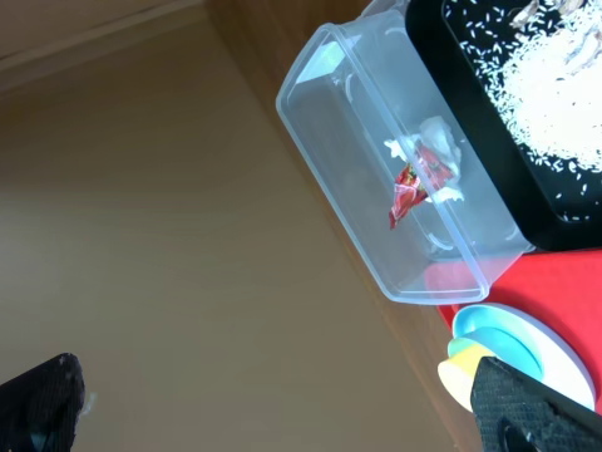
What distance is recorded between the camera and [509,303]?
0.516m

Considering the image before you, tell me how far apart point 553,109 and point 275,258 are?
0.509 meters

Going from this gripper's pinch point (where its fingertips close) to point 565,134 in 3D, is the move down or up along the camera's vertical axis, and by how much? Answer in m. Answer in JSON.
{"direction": "up", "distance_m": 0.114}

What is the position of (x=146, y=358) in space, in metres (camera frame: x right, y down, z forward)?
(-0.259, 0.221, 0.663)

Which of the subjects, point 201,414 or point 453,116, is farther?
point 201,414

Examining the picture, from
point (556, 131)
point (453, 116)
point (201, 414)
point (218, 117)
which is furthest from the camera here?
point (218, 117)

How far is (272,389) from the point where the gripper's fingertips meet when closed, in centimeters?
68.7

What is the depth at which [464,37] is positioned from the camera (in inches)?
15.48

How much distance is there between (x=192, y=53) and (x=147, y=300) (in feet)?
1.530

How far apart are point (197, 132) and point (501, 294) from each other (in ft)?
1.832

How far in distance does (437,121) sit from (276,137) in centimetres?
40.6

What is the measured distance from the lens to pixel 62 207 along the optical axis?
64.8cm

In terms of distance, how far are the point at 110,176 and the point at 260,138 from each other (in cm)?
28.2

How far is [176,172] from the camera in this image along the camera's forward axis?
721 mm

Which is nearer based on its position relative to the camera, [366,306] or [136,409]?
[136,409]

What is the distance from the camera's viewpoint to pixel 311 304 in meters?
0.777

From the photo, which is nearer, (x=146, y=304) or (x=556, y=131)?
(x=556, y=131)

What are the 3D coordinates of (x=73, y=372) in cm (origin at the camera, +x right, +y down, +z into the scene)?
(-5.1, 3.3, 8.8)

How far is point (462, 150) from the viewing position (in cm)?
44.5

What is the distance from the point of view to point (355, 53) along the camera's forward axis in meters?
0.383

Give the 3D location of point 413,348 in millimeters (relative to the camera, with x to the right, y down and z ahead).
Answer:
(212, 232, 784)

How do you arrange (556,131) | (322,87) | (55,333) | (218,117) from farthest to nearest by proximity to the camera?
(218,117), (55,333), (322,87), (556,131)

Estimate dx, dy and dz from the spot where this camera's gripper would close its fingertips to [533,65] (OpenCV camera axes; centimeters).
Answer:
(20.5, -17.2, 26.3)

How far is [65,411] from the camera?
85 mm

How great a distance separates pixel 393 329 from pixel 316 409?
0.212m

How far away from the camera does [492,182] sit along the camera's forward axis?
439mm

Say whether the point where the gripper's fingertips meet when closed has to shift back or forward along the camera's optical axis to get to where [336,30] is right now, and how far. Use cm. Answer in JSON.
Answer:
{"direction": "forward", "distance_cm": 29.1}
